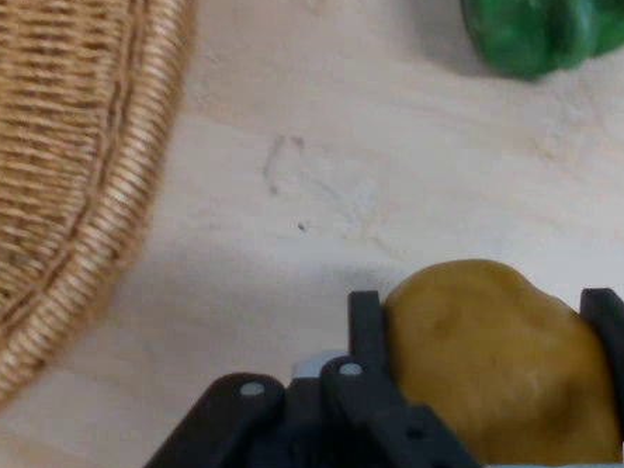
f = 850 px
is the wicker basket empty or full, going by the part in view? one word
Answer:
Empty
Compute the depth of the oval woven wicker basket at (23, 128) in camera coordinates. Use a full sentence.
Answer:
In camera coordinates, the oval woven wicker basket at (23, 128) has a depth of 0.296 metres.
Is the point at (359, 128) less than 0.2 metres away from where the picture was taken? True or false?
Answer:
False.
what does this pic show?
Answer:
A black gripper around a yellow-brown lumpy item over a pale wood-look surface, with part of a woven wicker basket at left and a shiny green object at the top right.
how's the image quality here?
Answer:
It's a bit soft and low-res, but the lighting is bright enough to make things out.
